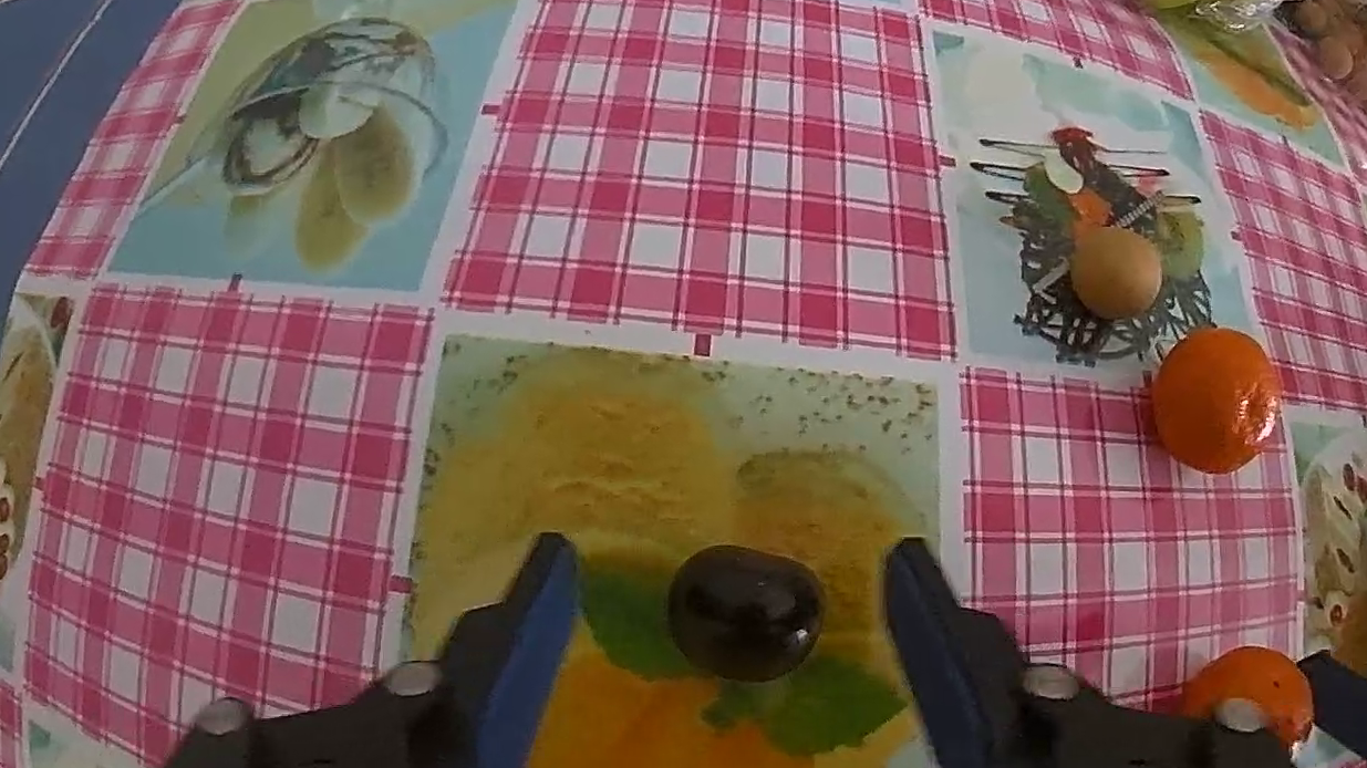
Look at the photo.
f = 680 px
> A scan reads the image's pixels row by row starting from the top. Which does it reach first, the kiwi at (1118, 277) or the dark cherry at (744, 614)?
The kiwi.
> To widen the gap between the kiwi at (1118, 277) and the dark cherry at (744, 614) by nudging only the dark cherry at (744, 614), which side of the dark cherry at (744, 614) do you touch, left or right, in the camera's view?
Right.
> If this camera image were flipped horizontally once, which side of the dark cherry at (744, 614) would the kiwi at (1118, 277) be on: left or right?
Left.
